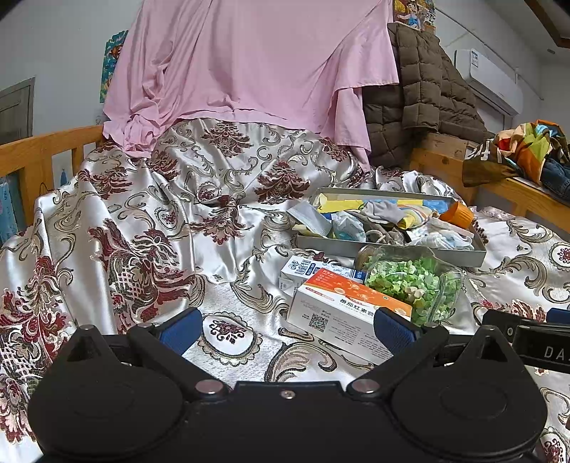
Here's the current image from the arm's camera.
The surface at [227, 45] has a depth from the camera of 0.882 m.
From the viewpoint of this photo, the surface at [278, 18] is 0.896 m away.
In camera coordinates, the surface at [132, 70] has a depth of 0.827 m.
